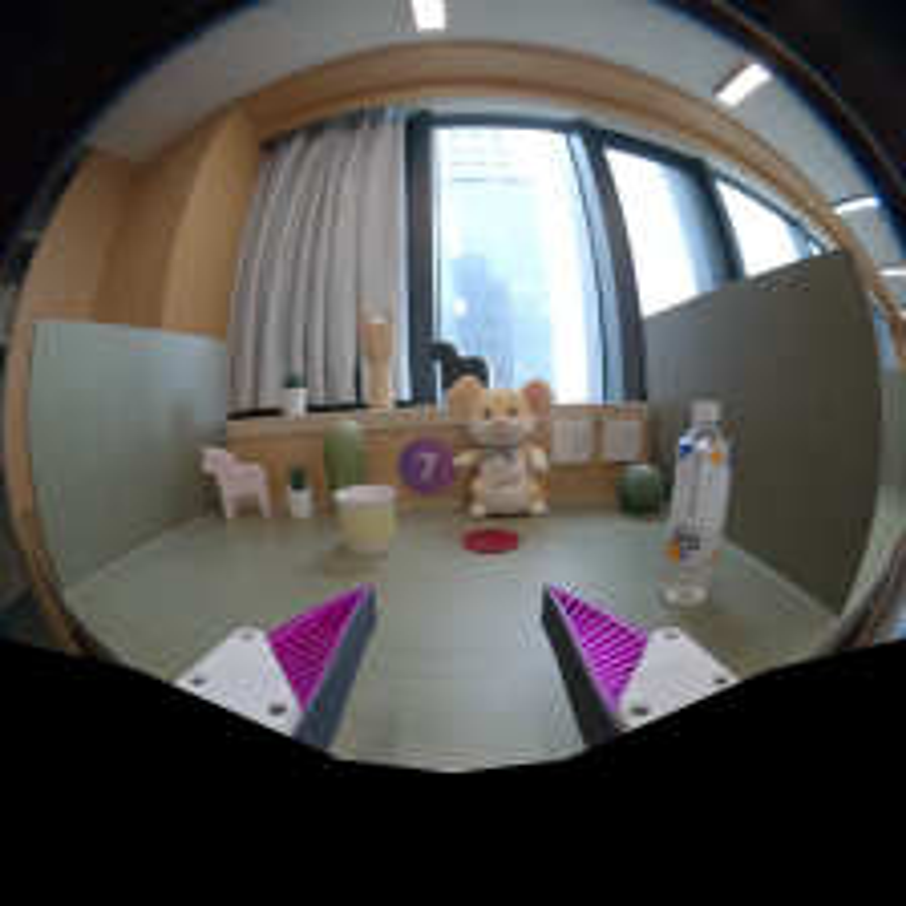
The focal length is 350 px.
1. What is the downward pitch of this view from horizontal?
9 deg
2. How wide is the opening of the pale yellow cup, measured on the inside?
9 cm
